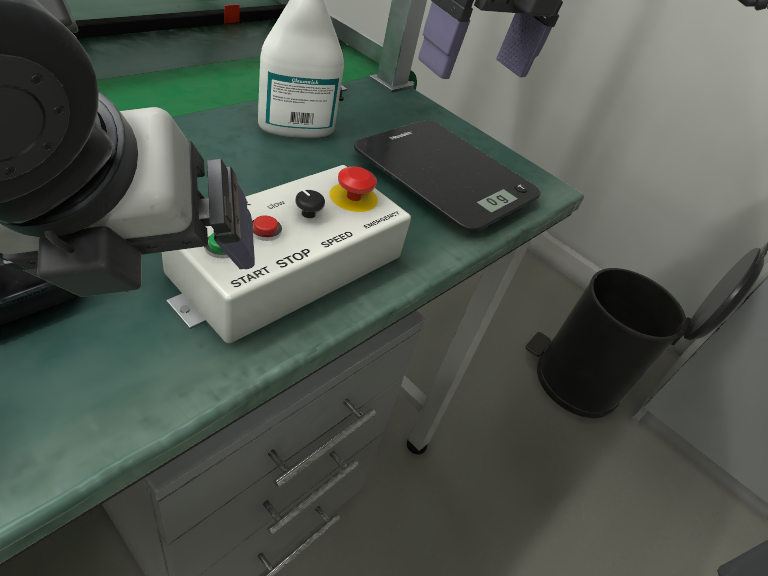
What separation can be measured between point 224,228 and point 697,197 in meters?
1.619

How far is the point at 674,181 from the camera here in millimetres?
1567

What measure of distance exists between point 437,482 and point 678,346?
3.284 ft

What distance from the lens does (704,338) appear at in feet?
4.514

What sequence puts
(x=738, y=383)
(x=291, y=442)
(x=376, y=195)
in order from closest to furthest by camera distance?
(x=376, y=195)
(x=291, y=442)
(x=738, y=383)

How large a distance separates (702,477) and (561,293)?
27.33 inches

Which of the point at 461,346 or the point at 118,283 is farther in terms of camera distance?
the point at 461,346

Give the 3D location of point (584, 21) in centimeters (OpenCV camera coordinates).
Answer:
(59.1, -78.6, 157.1)

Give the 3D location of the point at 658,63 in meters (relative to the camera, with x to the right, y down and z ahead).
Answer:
(0.762, -0.623, 1.478)

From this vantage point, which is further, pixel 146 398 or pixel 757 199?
pixel 757 199

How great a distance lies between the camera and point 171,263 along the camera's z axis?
1.562ft

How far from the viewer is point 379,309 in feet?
1.733

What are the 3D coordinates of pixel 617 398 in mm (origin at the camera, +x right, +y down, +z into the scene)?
(631, 298, 1438)

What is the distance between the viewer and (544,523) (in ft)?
4.066

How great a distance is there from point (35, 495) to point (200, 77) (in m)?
0.641

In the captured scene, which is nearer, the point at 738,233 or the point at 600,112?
the point at 738,233

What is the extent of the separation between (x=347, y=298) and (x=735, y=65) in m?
1.374

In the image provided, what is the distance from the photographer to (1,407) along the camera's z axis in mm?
382

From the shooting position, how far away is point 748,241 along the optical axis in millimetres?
1491

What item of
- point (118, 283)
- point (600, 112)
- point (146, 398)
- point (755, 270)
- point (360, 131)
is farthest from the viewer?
point (600, 112)

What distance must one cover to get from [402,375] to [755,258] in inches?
31.92

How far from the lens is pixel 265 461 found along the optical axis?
2.254ft

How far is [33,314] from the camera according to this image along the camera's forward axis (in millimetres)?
443
